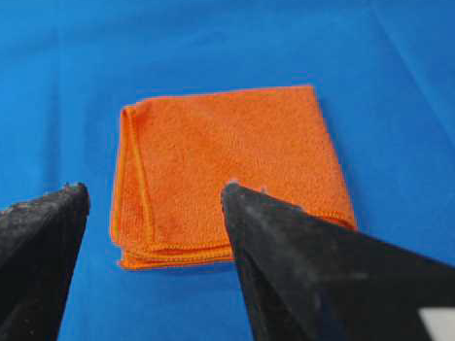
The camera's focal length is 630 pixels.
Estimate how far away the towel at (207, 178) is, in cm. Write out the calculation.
True size ≈ 14.8 cm
Endpoints: (114, 186), (340, 167)
Size in pixels = √((340 − 114)² + (186 − 167)²) = 227 px
Depth = focal length × true size / size in pixels = 630 × 14.8 / 227 = 41.1 cm
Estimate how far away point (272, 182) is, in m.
0.405
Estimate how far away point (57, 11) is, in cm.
61.5
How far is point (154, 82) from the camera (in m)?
0.515
